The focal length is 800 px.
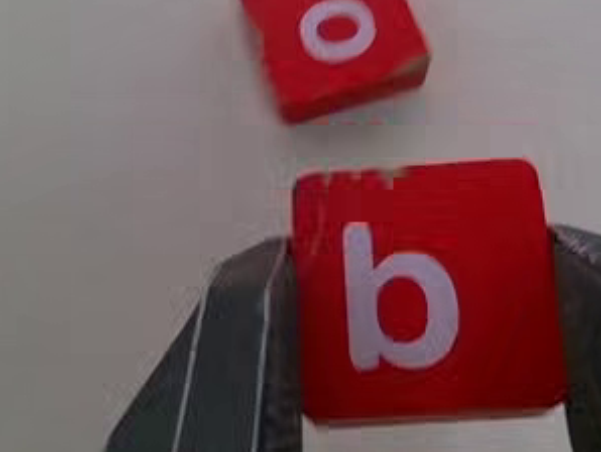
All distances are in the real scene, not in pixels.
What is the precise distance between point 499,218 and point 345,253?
0.76 inches

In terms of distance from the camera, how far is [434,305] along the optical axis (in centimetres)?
9.5

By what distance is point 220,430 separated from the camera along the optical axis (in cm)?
6.4

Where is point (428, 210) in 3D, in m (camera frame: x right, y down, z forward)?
(0.016, -0.002, 0.099)

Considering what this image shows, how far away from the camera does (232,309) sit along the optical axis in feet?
0.26

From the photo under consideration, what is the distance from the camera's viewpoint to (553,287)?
9.4cm

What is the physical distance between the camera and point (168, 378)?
0.07m

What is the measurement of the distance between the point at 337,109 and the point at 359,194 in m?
0.06

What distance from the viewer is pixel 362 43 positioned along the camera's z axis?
0.15 meters

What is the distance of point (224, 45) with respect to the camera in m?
0.17

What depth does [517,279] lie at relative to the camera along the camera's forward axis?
3.74 inches

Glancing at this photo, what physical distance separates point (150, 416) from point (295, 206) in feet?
0.13

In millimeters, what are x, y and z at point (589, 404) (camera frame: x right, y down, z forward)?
(30, 18, 80)

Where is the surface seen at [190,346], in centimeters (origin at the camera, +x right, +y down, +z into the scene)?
(-1.0, 1.1, 7.4)

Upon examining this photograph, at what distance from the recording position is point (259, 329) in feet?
0.24
